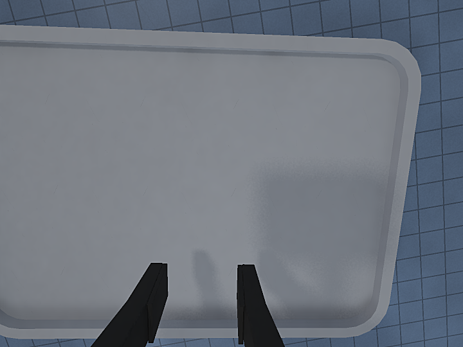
**Question:** Quick check: fingertips to pixel <212, 151>, along the approach axis, how far? I need it in mm.
**Answer:** 60mm

**Question:** My hand camera: how far up or down to the tray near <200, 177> from my aim? I need it in mm.
**Answer:** up 30mm

**Question:** aim check on pixel <212, 151>, tolerance 20mm
True or false?
**Answer:** false

**Question:** Determine the lateral and vertical displacement of the end effector required to align it with pixel <274, 175> in the gripper's own frame. I need it in mm.
**Answer:** right 37mm and up 31mm

**Question:** Work out how far left or right the tray is from the claw. I need it in mm.
**Answer:** left 5mm

**Question:** camera to the tray distance pls
I need it in mm.
**Answer:** 195mm

**Question:** Tell me the along-axis distance from the gripper's tips to pixel <221, 237>. I need it in mm.
**Answer:** 60mm

